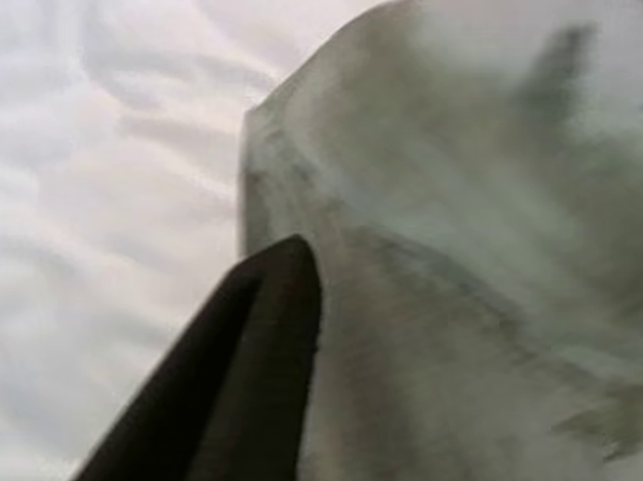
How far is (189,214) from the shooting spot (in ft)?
1.662

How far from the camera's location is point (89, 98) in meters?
0.534

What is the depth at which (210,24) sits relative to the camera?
0.569 m

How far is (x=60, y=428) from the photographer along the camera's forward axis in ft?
1.475

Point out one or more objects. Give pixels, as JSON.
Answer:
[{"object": "sleeve", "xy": [551, 192]}]

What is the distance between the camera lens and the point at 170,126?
0.531 meters

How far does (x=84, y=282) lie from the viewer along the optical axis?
19.03 inches

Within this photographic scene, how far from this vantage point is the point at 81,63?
543 millimetres
